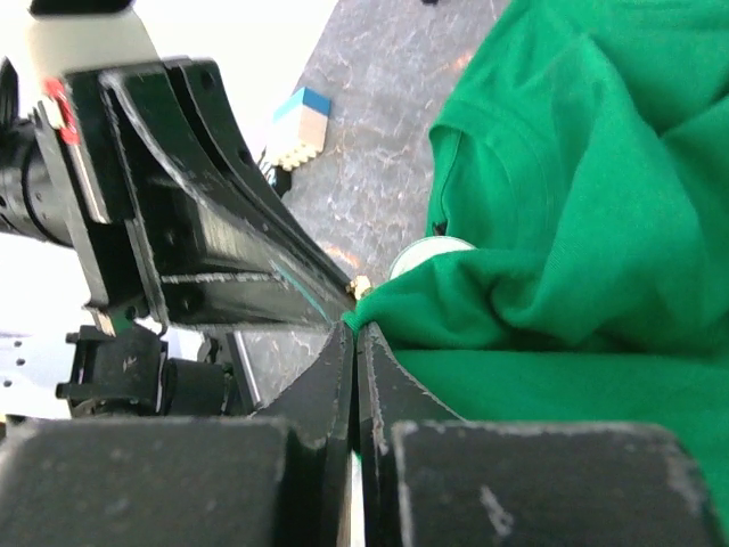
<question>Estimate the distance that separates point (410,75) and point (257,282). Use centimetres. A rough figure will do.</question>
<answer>27cm</answer>
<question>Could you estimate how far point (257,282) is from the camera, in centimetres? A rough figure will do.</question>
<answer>20cm</answer>
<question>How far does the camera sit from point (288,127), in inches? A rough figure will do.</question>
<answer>19in</answer>
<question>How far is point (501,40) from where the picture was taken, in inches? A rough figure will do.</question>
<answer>12in</answer>
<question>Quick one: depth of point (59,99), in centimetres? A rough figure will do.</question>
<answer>16cm</answer>
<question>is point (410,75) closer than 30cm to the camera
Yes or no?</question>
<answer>no</answer>
